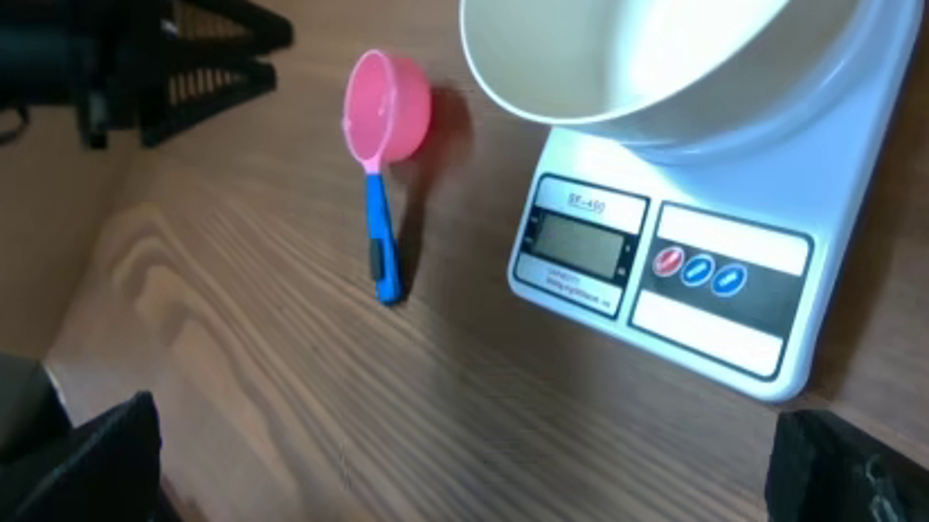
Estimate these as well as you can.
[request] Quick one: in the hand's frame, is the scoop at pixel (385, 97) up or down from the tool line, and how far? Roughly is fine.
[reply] Down by 85 mm.
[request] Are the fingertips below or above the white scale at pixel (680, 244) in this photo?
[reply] Below.
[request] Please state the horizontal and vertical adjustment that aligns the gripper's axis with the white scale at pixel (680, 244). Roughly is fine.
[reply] Right by 82 mm / down by 79 mm.
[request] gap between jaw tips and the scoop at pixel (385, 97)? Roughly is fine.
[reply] 406 mm.
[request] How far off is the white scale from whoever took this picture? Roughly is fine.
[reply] 299 mm.
